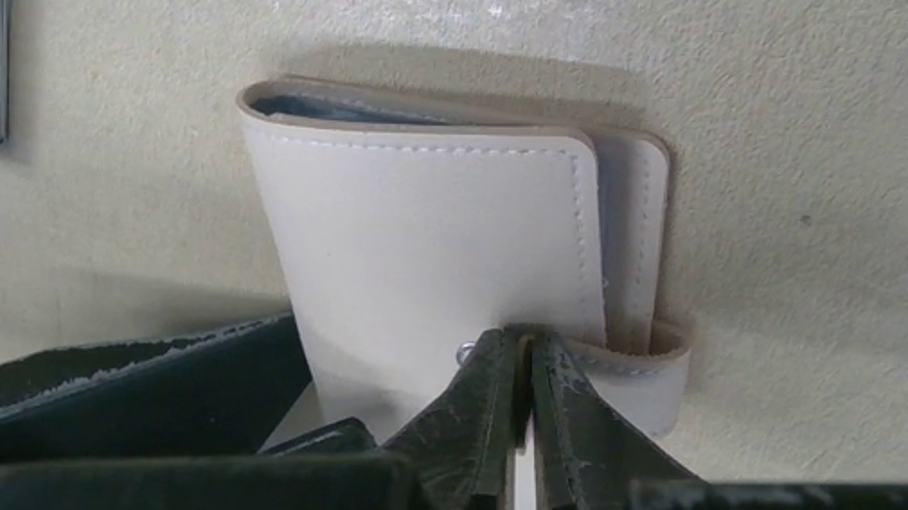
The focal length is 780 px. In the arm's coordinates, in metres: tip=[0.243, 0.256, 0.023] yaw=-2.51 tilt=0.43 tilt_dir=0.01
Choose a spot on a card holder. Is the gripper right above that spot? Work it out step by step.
Card holder: at (468, 219)
Going straight down, the gripper lands at: (559, 299)
Error right in the image ≈ -0.013 m
Error up in the image ≈ 0.024 m
Image right, in the arm's axes = (cos(yaw), sin(yaw)) = (cos(-2.51), sin(-2.51)) = (-0.807, -0.590)
Image up, in the arm's axes = (-sin(yaw), cos(yaw)) = (0.590, -0.807)
Move = error right × image right + error up × image up = -0.013 × (-0.807, -0.590) + 0.024 × (0.590, -0.807) = (0.025, -0.012) m
Target = tip + move = (0.243, 0.256) + (0.025, -0.012) = (0.268, 0.244) m
Distance to move = √(0.025² + (-0.012)²) = 0.028 m
Lined up (within 0.02 m)? 0.028 ≥ 0.02, so no
